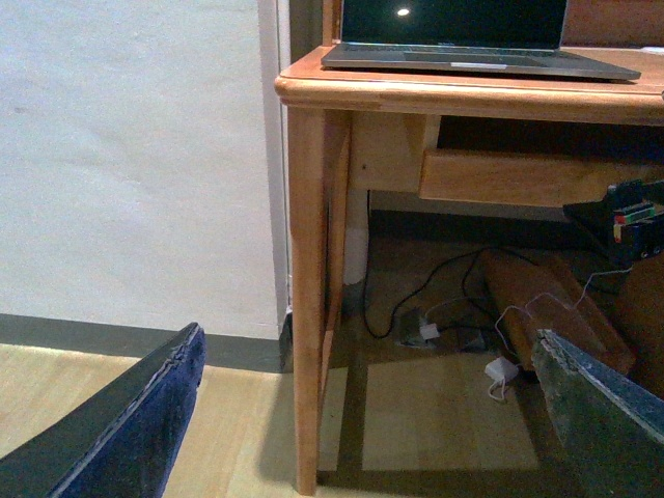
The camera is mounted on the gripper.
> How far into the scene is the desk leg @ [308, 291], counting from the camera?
Approx. 515 millimetres
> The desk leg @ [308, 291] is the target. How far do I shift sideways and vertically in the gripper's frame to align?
Left 37 millimetres, down 227 millimetres
